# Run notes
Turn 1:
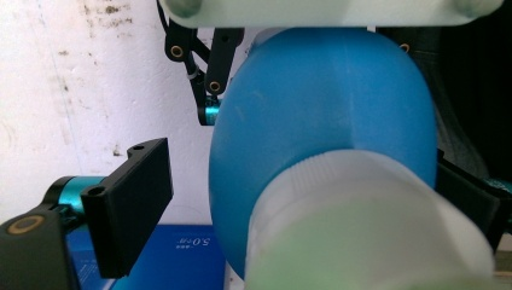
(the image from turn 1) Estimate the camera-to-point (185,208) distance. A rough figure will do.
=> 30 cm.
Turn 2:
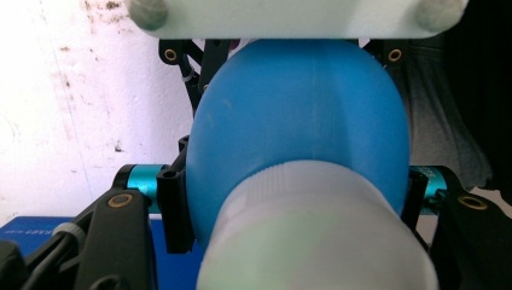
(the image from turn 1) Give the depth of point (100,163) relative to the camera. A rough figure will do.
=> 27 cm.
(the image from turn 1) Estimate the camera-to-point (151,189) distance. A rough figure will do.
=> 9 cm.
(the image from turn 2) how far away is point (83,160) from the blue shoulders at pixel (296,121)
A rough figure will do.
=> 28 cm.
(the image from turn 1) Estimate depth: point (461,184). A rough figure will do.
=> 7 cm.
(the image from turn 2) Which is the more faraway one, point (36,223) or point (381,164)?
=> Point (36,223).
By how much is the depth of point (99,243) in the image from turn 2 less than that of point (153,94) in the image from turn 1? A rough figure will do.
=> 19 cm.
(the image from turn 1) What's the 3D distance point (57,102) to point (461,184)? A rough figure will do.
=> 31 cm.
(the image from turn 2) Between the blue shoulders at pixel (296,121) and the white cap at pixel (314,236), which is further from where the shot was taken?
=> The blue shoulders.
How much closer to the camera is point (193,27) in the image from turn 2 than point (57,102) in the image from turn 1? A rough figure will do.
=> 18 cm.
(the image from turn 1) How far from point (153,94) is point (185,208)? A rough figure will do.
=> 13 cm.
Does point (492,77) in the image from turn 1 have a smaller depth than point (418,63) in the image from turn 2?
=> Yes.
